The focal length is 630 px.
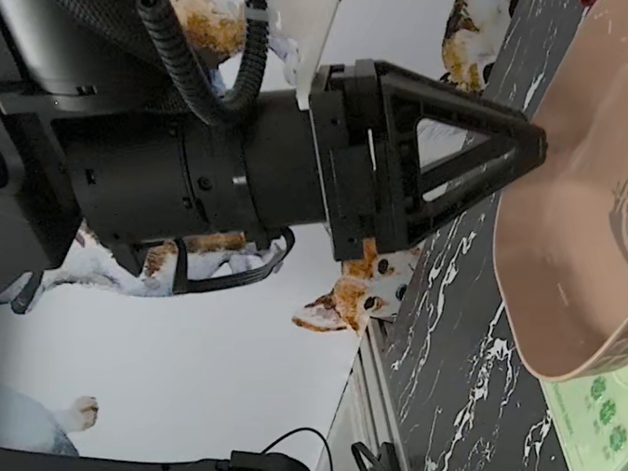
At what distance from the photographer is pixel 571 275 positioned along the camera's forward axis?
280 mm

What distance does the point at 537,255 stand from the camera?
298 mm

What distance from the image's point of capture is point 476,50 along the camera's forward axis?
67.1cm

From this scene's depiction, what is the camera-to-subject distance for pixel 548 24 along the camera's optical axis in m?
0.494

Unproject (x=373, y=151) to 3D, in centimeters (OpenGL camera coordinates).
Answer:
(2.6, 3.0, -26.4)

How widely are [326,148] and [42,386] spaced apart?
658mm

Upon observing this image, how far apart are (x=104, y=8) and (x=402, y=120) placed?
10.5 centimetres

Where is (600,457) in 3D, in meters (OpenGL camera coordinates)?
(0.127, -0.091, -0.250)

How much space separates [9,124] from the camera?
28.1 centimetres

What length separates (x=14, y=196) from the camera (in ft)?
0.907

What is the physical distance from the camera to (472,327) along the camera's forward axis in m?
0.477

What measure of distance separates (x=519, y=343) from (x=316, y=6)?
0.483ft

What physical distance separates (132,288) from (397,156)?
21.81 inches

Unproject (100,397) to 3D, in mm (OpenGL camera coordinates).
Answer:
(-243, -187, -811)

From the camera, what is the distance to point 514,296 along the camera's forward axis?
0.282 metres

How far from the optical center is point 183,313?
30.65 inches

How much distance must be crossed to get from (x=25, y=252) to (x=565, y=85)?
0.240m

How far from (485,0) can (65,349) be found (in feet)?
1.896
